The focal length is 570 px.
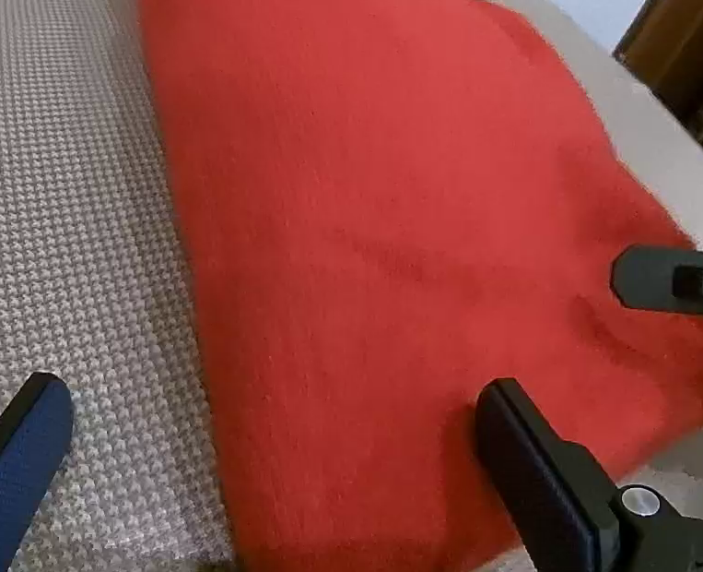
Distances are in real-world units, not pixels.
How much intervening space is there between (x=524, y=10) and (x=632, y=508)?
1.855 feet

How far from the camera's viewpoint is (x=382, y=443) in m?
0.115

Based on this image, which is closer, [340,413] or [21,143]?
[340,413]

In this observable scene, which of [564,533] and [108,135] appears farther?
[108,135]

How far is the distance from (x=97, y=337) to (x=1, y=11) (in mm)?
163

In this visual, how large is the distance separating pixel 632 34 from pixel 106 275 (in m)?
0.904

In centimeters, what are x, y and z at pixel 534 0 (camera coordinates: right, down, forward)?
(22.9, -32.7, 58.8)

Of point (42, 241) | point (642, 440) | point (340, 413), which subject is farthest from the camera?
point (642, 440)

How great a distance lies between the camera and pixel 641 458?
0.535 feet

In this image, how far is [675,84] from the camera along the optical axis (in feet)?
3.086

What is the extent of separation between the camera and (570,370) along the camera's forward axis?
0.523 feet

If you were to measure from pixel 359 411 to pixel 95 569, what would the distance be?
6.4 centimetres

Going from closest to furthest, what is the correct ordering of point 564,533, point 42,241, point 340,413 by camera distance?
point 564,533 → point 340,413 → point 42,241

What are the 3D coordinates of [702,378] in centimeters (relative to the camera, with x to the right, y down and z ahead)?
(13.4, 3.8, 18.4)

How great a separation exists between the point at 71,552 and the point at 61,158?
11.6cm

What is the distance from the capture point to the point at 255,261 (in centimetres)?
12.6

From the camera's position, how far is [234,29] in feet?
0.517

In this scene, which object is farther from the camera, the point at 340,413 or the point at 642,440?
the point at 642,440

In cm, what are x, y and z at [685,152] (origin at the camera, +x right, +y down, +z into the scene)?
(32.9, -11.7, 47.3)

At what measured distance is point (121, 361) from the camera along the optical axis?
0.126 metres

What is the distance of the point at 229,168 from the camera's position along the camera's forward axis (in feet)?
0.453

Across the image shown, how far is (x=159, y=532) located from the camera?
10.6cm

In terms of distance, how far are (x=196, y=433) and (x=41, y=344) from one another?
0.042 meters
